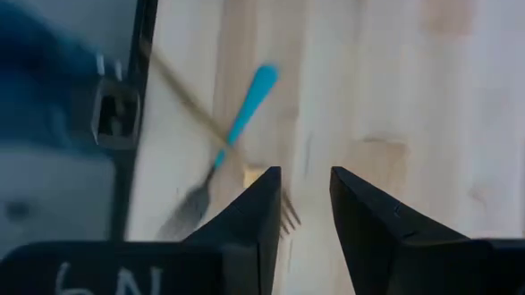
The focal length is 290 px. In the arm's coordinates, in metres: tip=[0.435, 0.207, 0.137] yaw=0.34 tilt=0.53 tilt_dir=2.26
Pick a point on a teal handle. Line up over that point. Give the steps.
Teal handle: at (265, 80)
Going straight down, the gripper lands at: (330, 177)
Error right in the image ≈ -0.054 m
Error up in the image ≈ 0.083 m
Image right, in the arm's axes = (cos(yaw), sin(yaw)) = (cos(0.34), sin(0.34)) = (0.943, 0.333)
Image up, in the arm's axes = (-sin(yaw), cos(yaw)) = (-0.333, 0.943)
Move = error right × image right + error up × image up = -0.054 × (0.943, 0.333) + 0.083 × (-0.333, 0.943) = (-0.079, 0.060) m
New position = tip + move = (0.435, 0.207) + (-0.079, 0.060) = (0.356, 0.267) m
Length of the move = √((-0.079)² + 0.060²) = 0.099 m
Already lined up (within 0.02 m)? 0.099 ≥ 0.02, so no
